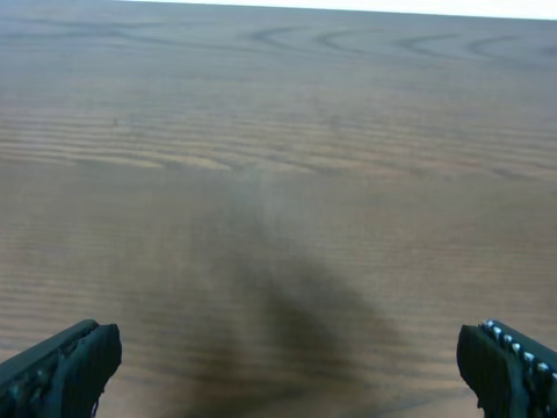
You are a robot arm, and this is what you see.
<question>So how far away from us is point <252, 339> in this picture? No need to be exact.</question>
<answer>9 inches</answer>
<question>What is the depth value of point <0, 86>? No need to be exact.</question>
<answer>16 inches</answer>
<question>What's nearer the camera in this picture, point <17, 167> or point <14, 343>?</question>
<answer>point <14, 343></answer>
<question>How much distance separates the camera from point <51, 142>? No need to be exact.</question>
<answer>14 inches</answer>
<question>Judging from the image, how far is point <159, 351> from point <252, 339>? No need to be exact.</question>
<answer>2 inches</answer>
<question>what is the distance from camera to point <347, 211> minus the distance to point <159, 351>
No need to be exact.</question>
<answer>3 inches</answer>
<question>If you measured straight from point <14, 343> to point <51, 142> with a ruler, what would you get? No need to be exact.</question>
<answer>8 inches</answer>
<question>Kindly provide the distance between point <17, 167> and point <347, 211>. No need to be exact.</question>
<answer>11 inches</answer>
